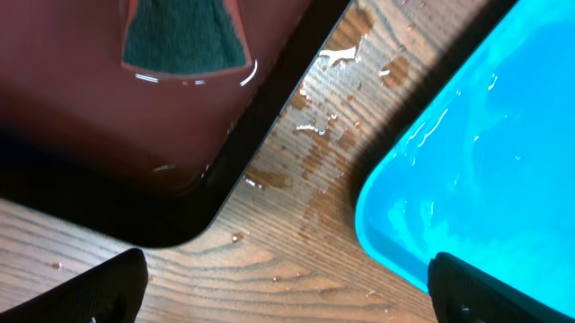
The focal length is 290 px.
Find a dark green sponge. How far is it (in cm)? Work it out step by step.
Location: (184, 37)
Edge pixels: (126, 37), (238, 37)
Apparent size = 238 - 126 = 112 px
Actual size ≈ 4.1 cm
Distance from the camera = focal length × actual size / apparent size = 290 × 4.1 / 112 = 10.6 cm
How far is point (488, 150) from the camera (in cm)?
19.8
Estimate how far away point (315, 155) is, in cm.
17.5
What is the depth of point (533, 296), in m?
0.272
